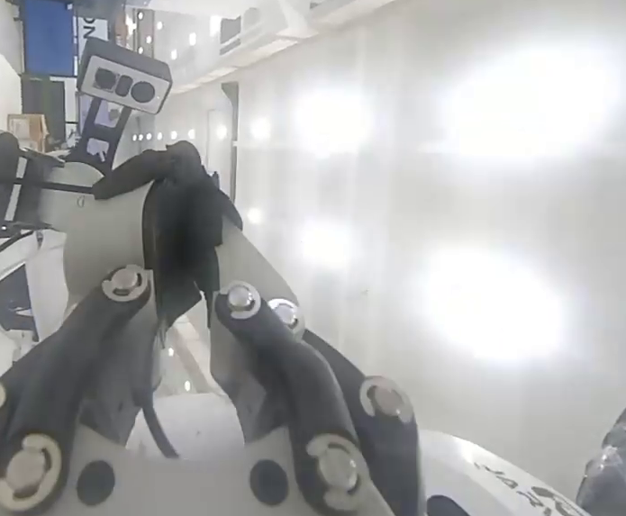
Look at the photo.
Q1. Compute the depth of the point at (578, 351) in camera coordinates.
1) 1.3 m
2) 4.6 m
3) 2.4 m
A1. 2

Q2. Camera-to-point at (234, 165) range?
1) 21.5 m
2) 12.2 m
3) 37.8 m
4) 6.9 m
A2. 4

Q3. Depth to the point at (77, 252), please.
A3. 0.1 m

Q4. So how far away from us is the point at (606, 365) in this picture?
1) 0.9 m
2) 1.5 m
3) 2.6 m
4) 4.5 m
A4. 4

